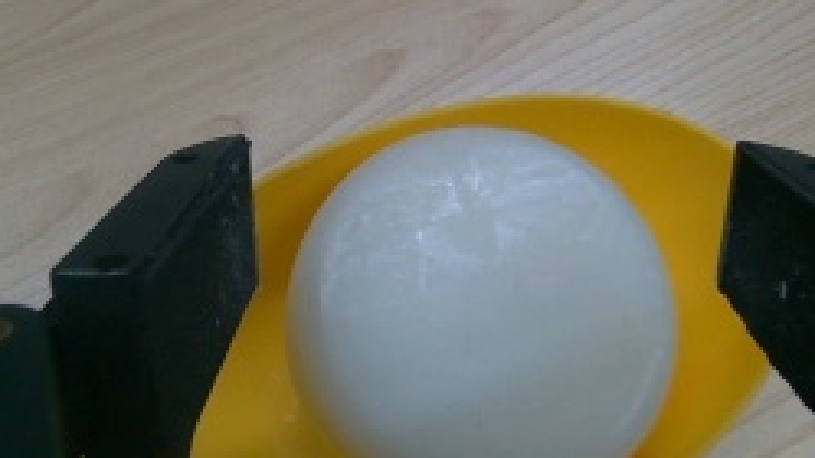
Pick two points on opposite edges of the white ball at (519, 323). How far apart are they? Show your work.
Real size ≈ 6.2 cm
Edges: (289, 323), (672, 323)
Apparent size = 672 - 289 = 383 px
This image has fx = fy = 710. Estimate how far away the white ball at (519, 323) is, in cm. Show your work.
Distance = focal length * real size / apparent size = 710 * 6.2 / 383 = 11.5 cm
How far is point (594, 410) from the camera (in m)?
0.106
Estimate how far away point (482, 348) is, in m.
0.108
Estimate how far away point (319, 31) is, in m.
0.214
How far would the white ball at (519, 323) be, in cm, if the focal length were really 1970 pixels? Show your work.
Distance = focal length * real size / apparent size = 1970 * 6.2 / 383 = 31.9 cm
